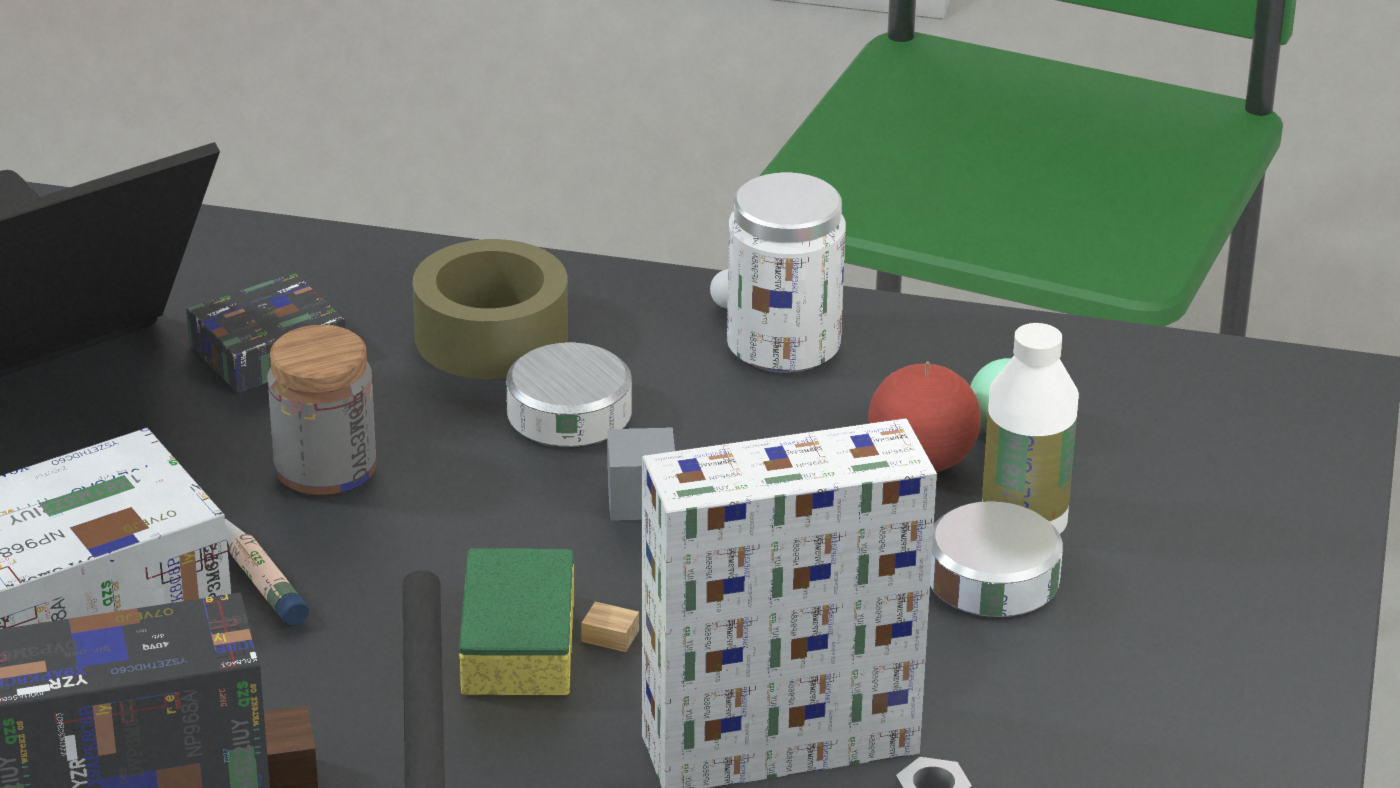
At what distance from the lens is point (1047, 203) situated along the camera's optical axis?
321.0 centimetres

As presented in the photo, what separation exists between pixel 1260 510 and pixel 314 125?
223.5 centimetres

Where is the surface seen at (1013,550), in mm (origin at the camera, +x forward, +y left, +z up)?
(2128, -198, -99)

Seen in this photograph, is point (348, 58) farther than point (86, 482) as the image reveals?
Yes

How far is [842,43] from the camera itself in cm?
444.3

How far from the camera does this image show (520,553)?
2.116m

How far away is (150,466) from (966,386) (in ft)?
1.760

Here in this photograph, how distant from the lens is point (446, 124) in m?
4.254

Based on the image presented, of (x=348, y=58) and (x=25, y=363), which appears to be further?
(x=348, y=58)

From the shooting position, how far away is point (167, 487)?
2.114 metres

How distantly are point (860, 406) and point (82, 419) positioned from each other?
532mm

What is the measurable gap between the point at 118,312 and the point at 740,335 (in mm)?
434

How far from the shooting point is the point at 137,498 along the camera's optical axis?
2104 millimetres

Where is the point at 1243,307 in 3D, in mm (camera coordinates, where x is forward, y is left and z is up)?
(3483, -561, 89)

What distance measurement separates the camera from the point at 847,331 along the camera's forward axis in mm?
2401

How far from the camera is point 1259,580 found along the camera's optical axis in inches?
85.14

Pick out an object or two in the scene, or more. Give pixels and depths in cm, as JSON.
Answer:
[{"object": "sponge", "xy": [517, 622], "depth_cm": 205.7}, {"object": "can", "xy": [568, 395], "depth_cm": 226.7}]

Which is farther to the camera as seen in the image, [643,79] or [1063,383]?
[643,79]
